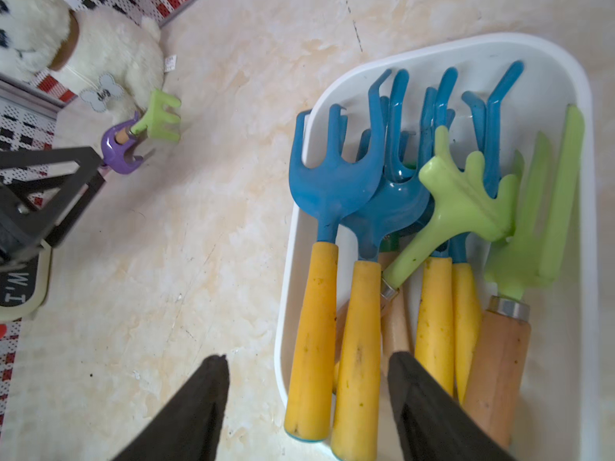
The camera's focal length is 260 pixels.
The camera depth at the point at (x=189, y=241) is 347 mm.
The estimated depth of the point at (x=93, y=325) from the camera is 419 mm.
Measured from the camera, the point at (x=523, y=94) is 164 mm away.
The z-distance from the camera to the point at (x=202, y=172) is 359 mm.
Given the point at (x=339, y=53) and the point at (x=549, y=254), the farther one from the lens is the point at (x=339, y=53).
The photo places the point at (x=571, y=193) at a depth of 126 mm.
